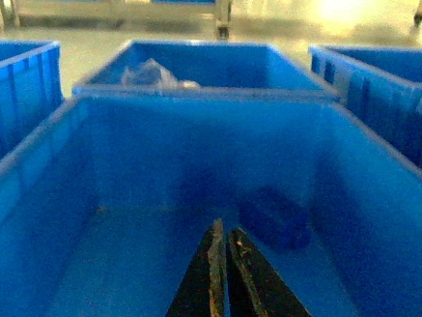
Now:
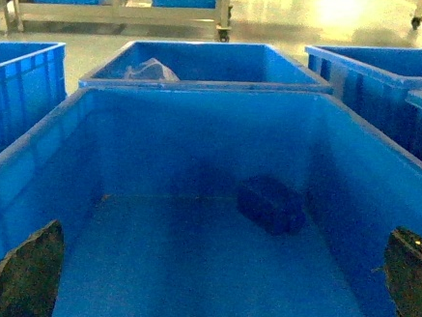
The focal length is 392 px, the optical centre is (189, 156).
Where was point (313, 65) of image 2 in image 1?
[316, 67]
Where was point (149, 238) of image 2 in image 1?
[146, 255]
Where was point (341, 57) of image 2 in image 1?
[346, 59]
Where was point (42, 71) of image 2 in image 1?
[36, 72]
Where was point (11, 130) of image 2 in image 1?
[3, 136]
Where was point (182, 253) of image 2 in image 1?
[180, 273]
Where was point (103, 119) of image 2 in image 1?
[98, 128]
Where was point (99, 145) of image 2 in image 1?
[94, 155]
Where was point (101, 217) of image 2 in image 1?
[96, 232]
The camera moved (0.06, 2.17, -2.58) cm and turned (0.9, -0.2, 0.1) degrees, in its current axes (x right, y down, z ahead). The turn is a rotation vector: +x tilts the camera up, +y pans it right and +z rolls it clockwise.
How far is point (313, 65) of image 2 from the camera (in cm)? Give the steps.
Match in image 1: (316, 67)
Lens distortion: small
Corrected for the turn = (316, 67) rotated by (-0.9, 0.2, -0.1) degrees = (317, 73)
Parallax in y = 73 - 65 = 8 px, too small to triangulate
Depth by eye ≈ 89.3 cm
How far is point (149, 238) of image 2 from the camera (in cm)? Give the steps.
Match in image 1: (146, 255)
Lens distortion: small
Corrected for the turn = (146, 255) rotated by (-0.9, 0.2, -0.1) degrees = (147, 262)
Parallax in y = 262 - 238 = 24 px
Pixels from centre = 262 - 156 = 106 px
Depth = (focal length · move down - pixels from centre · move ahead) / parallax = (392 · 2.17 - 106 · (-2.58)) / 24 = (850.64 - (-273.48)) / 24 = 1124.12 / 24 = 46.8 cm
